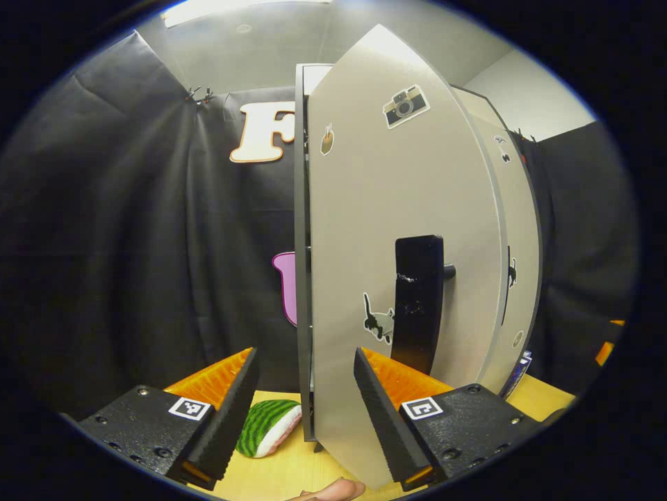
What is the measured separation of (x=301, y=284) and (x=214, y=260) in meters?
0.441

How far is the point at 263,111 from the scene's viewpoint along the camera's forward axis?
606 mm

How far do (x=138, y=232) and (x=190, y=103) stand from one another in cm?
61.4

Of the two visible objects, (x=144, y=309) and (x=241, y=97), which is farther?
(x=241, y=97)

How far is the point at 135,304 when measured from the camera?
0.334 m

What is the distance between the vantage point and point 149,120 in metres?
0.342

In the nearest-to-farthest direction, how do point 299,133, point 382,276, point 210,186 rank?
point 382,276 < point 299,133 < point 210,186

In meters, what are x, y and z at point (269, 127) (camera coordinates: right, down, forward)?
(-0.198, -0.463, 0.608)

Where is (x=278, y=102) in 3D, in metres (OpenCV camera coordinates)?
(-0.176, -0.602, 0.611)

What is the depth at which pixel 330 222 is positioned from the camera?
268 mm

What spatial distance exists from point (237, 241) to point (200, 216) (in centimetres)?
15.2

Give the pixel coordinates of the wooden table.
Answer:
[281, 473]

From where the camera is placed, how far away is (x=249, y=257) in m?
0.622

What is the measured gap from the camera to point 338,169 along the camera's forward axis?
0.835ft

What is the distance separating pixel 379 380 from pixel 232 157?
2.411 feet

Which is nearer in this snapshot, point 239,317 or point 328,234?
point 328,234

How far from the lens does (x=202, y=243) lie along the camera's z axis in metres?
0.584

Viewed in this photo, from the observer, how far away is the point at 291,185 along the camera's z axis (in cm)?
62.1
